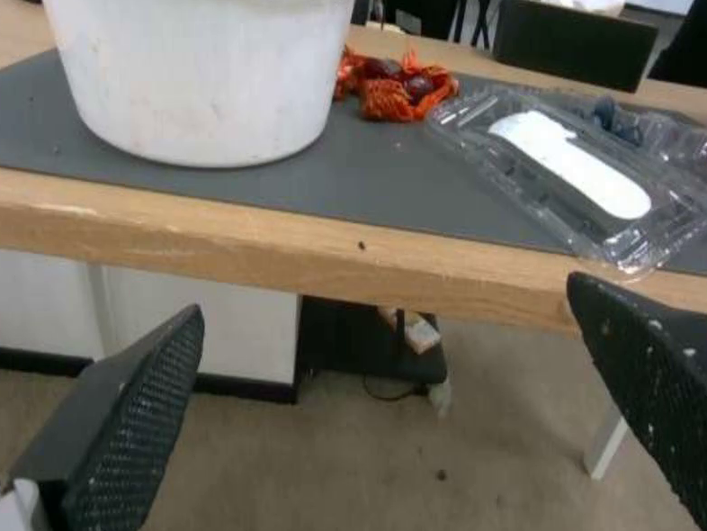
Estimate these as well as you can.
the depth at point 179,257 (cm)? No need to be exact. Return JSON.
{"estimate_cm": 23}
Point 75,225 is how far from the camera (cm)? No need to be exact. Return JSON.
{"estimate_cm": 23}
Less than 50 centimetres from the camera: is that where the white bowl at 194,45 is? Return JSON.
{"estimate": true}
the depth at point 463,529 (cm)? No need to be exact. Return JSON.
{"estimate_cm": 101}
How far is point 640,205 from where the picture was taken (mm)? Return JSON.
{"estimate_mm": 279}
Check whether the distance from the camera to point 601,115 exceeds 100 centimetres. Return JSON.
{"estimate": false}
